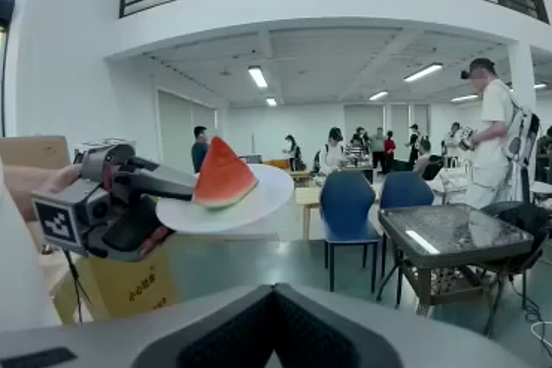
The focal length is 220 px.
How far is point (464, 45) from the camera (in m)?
2.852
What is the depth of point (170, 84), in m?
3.965
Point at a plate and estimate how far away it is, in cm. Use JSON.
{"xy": [188, 218], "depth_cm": 21.4}
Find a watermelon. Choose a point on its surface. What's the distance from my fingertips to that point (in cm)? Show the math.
Where the fingertips would meet: at (266, 283), depth ~ 10.7 cm
Watermelon: at (226, 178), depth ~ 23.2 cm
Forward = object depth - fingertip depth = 23.2 - 10.7 = 12.5 cm
Right of the fingertips ~ -5.0 cm
Down from the fingertips ~ -5.2 cm
Total distance = sqrt(forward**2 + right**2 + down**2) = sqrt(12.5**2 + (-5.0)**2 + (-5.2)**2) = 14.4 cm
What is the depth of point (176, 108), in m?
4.424
